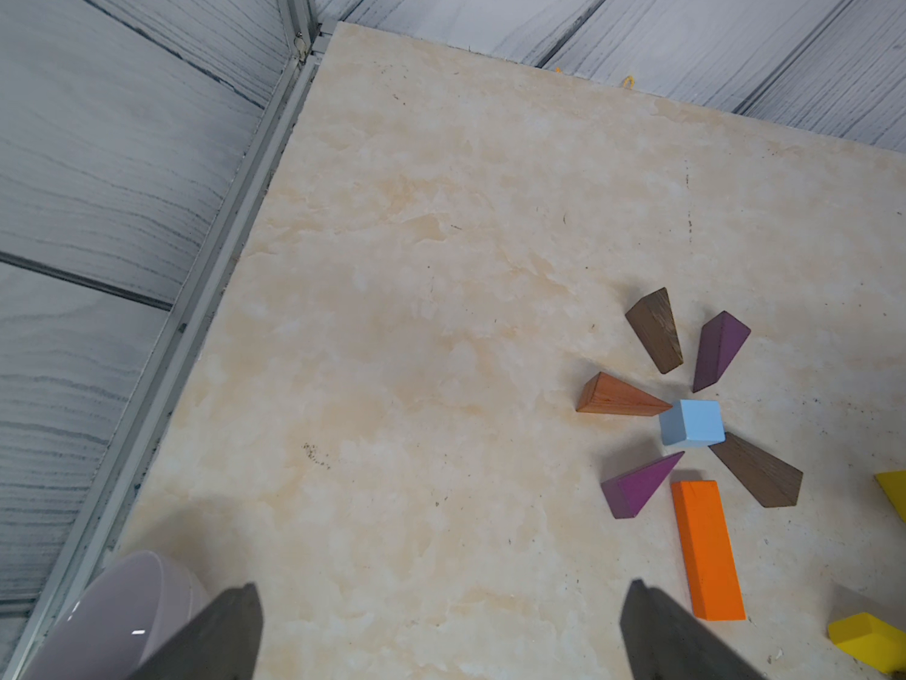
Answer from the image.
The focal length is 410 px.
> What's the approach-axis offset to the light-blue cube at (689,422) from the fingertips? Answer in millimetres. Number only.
192
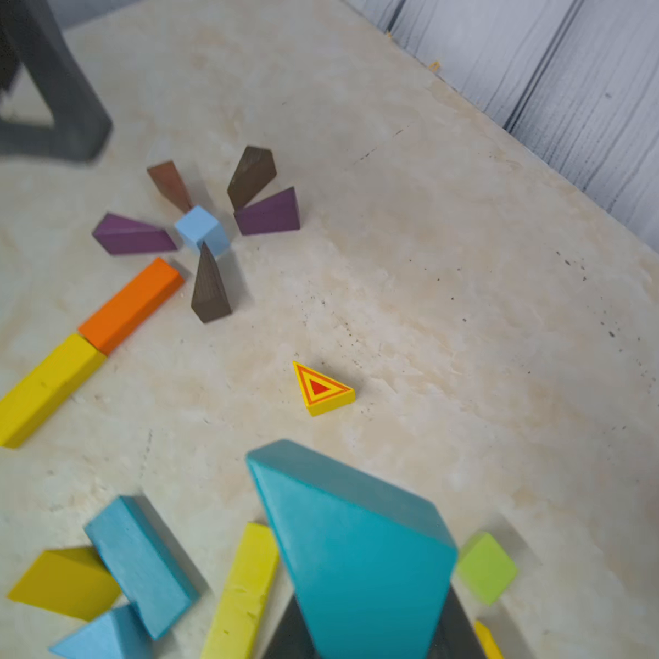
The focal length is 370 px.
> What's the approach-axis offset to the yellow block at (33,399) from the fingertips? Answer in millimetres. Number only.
177
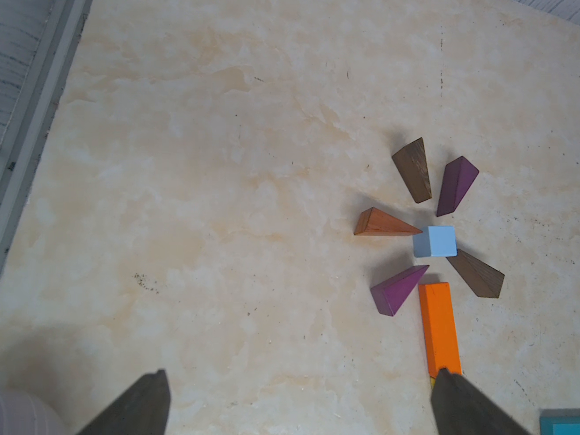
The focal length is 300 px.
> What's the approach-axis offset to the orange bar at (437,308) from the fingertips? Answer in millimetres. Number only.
172
